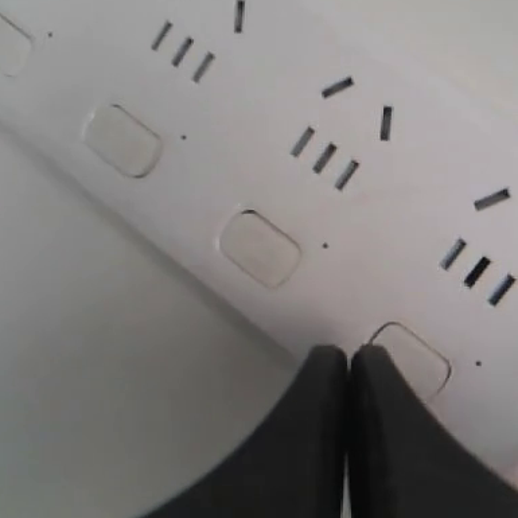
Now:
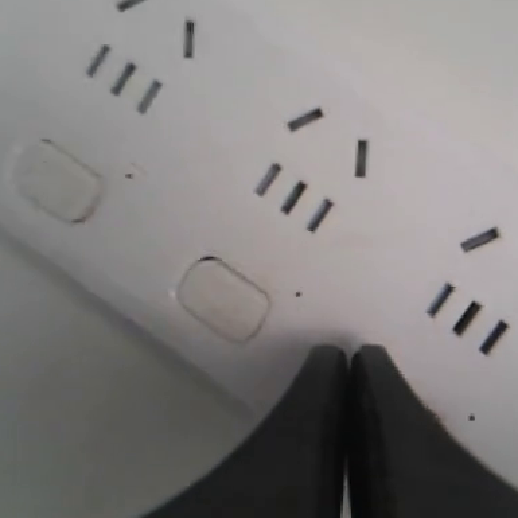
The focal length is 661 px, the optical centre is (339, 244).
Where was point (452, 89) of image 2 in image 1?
[479, 61]
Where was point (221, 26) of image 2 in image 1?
[265, 4]
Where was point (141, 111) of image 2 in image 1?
[196, 80]
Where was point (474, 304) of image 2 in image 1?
[484, 259]
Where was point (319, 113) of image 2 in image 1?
[350, 82]
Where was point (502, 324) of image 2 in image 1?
[510, 278]
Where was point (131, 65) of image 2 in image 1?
[189, 39]
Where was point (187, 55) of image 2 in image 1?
[237, 30]
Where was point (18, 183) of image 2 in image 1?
[92, 143]
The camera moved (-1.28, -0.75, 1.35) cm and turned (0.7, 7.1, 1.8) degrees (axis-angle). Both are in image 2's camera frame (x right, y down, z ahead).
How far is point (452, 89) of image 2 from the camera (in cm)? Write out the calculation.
Match in image 1: (479, 61)
Lens distortion: small
Corrected for the turn = (479, 61) rotated by (-0.7, -7.1, -1.8) degrees = (389, 70)
Parallax in x = 389 - 452 = -63 px
Pixels from centre = 389 - 339 = 50 px
Depth = (focal length · move right - pixels from centre · move ahead) / parallax = (661 · (-1.28) - 50 · 1.35) / (-63) = (-846.08 - 67.5) / (-63) = -913.58 / (-63) = 14.5 cm
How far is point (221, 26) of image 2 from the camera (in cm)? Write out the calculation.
Match in image 1: (265, 4)
Lens distortion: small
Corrected for the turn = (265, 4) rotated by (-0.7, -7.1, -1.8) degrees = (173, 12)
Parallax in x = 173 - 221 = -48 px
Pixels from centre = 173 - 339 = -166 px
Depth = (focal length · move right - pixels from centre · move ahead) / parallax = (661 · (-1.28) - (-166) · 1.35) / (-48) = (-846.08 - (-224.1)) / (-48) = -621.98 / (-48) = 13.0 cm
